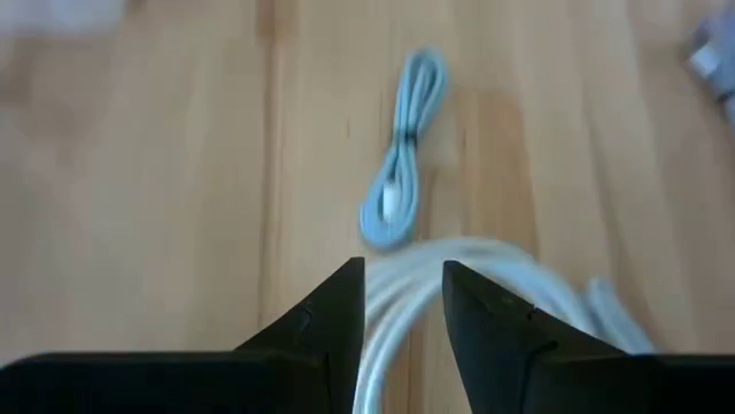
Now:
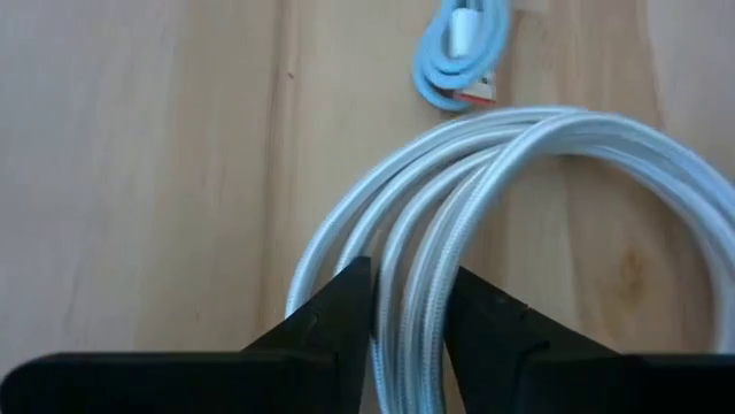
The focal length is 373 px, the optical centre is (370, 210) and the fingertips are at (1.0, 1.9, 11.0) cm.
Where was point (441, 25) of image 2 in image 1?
[376, 194]
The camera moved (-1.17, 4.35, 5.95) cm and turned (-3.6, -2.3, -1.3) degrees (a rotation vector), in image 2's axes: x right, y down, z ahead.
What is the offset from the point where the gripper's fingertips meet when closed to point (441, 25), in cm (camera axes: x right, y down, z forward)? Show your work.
In image 1: (376, 194)
Lens distortion: small
Corrected for the turn = (376, 194) rotated by (3.6, 2.3, 1.3) degrees = (392, 171)
Parallax in y = 171 − 25 = 146 px
Pixels from centre = 171 − 210 = -39 px
Depth = (focal length × move down − pixels from centre × move ahead) / parallax = (373 × 4.35 − (-39) × 5.95) / 146 = (1622.55 − (-232.05)) / 146 = 1854.6 / 146 = 12.7 cm
Right of the camera = (x − centre x) × depth / focal length = (441 − 370) × 12.7 / 373 = 2.4 cm
Down from the camera = (y − centre y) × depth / focal length = (25 − 210) × 12.7 / 373 = -6.3 cm
Offset = (right, down, depth) − fingertips = (2.4, -6.3, 12.7) − (1.0, 1.9, 11.0) = (1.4, -8.2, 1.7) cm
Is that point where the fingertips would close? no
